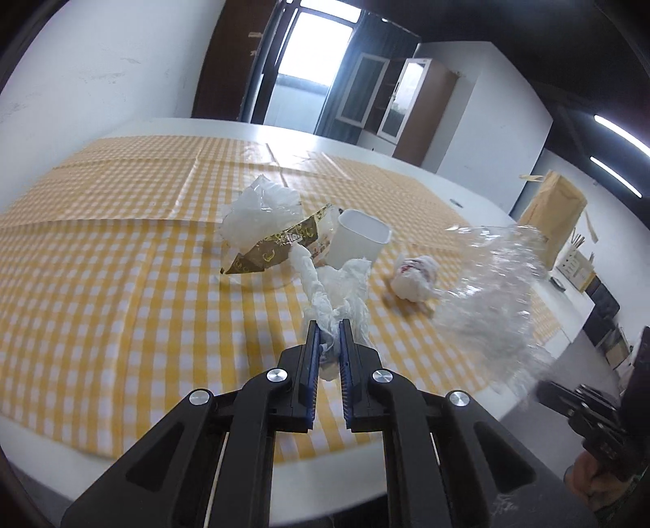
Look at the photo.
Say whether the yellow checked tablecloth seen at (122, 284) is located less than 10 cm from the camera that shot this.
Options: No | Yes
No

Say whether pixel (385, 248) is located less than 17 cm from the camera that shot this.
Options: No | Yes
No

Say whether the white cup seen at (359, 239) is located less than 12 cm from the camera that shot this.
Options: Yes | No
No

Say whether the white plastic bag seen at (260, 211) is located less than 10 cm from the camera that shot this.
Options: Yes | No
No

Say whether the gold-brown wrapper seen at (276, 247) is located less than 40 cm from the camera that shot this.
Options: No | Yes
Yes

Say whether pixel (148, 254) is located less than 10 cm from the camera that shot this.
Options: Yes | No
No

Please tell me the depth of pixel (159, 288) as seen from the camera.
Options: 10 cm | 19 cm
19 cm

